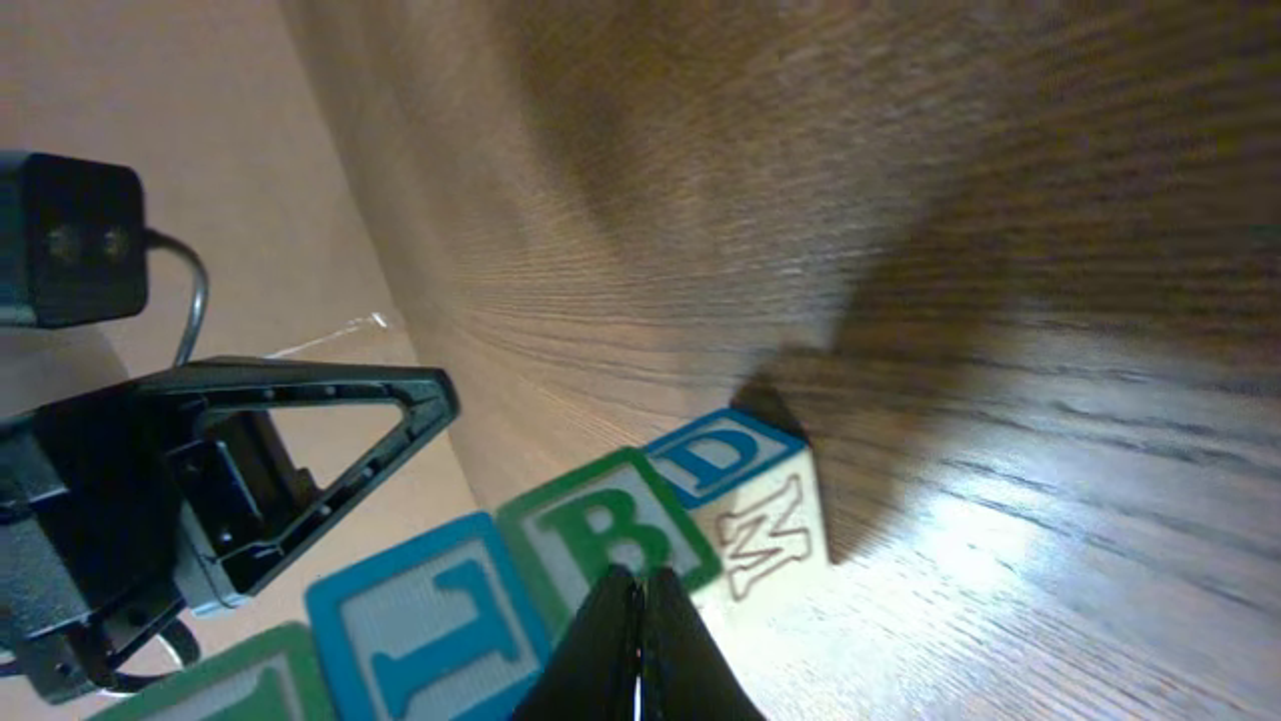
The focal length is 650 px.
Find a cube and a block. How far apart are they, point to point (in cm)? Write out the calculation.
Cube: at (735, 467), depth ~ 12.5 cm
Block: at (425, 617), depth ~ 9.5 cm
Offset across the image ~ 5.3 cm
Depth offset = 12.5 - 9.5 = 3.0 cm
Total distance = sqrt(offset across the image**2 + depth offset**2) = sqrt(5.3**2 + 3.0**2) = 6.1 cm
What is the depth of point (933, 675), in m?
0.120
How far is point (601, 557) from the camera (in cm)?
10.6
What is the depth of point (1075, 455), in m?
0.079
